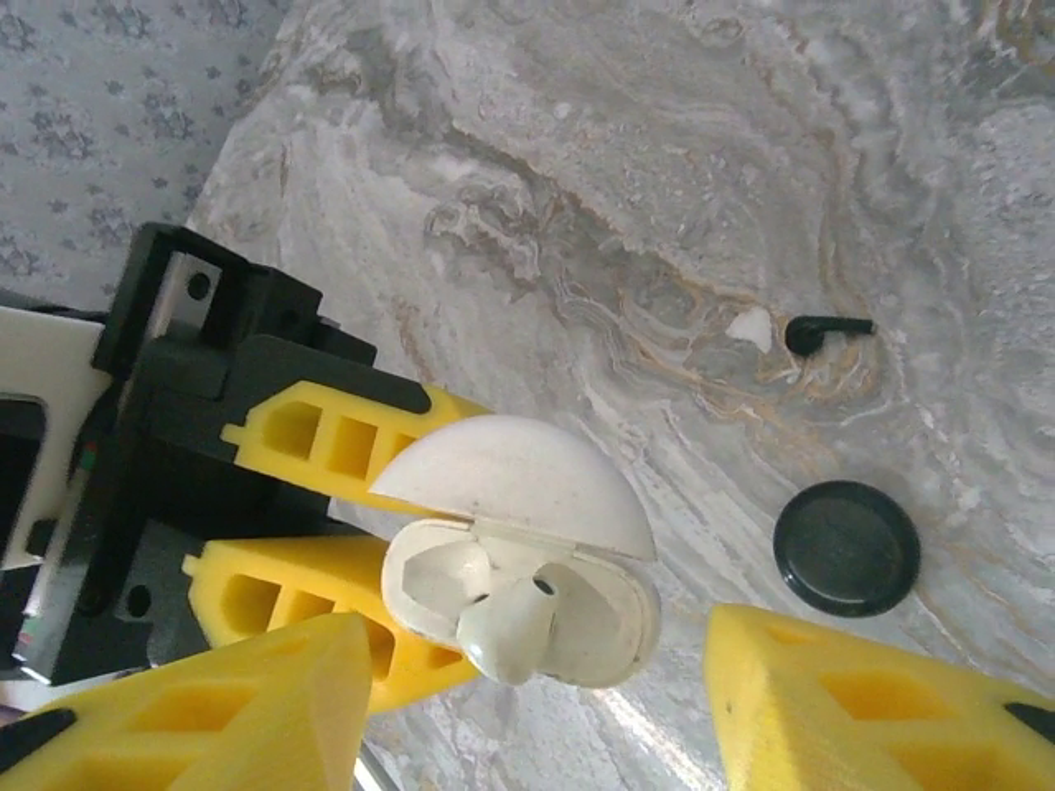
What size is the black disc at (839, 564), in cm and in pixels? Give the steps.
Physical span ~ 4.8 cm
Opposite edges: (817, 609), (877, 489)
Span in pixels = sqrt((877 - 817)**2 + (609 - 489)**2) = 134 px
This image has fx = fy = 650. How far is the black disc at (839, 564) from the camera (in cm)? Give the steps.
Depth = focal length * physical span / span in pixels = 650 * 4.8 / 134 = 23.3 cm
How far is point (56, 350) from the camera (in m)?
0.130
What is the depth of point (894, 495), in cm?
24.1
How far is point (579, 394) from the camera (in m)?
0.325
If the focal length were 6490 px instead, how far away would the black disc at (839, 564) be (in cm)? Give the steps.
Depth = focal length * physical span / span in pixels = 6490 * 4.8 / 134 = 232.5 cm
